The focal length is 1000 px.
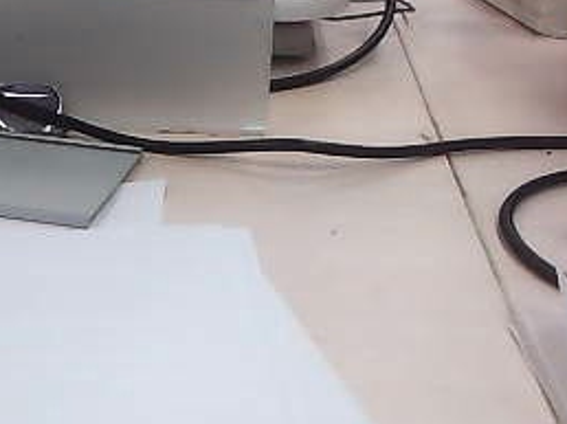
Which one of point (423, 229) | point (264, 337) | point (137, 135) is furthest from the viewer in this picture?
point (137, 135)

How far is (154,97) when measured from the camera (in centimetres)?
59.0

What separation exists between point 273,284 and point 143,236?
0.073 meters

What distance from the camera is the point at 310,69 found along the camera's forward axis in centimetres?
70.8

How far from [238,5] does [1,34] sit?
0.135m

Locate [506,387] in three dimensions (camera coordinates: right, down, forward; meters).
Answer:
(0.085, 0.067, 0.387)

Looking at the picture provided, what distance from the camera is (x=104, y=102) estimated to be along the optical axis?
23.25 inches

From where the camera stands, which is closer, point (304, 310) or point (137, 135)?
point (304, 310)

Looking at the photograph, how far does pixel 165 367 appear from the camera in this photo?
38.0 centimetres

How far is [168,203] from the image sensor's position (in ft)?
1.673

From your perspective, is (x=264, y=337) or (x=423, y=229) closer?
(x=264, y=337)

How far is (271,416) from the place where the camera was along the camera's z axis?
35.8cm

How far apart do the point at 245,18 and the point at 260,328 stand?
22.1cm

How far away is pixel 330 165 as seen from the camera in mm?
565

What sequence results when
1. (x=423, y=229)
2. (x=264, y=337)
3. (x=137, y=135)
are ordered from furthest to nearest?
(x=137, y=135), (x=423, y=229), (x=264, y=337)

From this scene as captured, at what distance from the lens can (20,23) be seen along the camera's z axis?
1.858ft

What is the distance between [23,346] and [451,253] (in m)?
0.207

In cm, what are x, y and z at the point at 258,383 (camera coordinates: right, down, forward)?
(-0.9, 6.5, 37.6)

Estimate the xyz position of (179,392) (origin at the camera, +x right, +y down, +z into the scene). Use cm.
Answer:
(-3.9, 6.7, 36.8)

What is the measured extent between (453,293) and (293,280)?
0.070m

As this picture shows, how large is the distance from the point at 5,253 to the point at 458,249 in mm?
213

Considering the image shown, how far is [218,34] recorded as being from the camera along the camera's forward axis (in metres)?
0.572
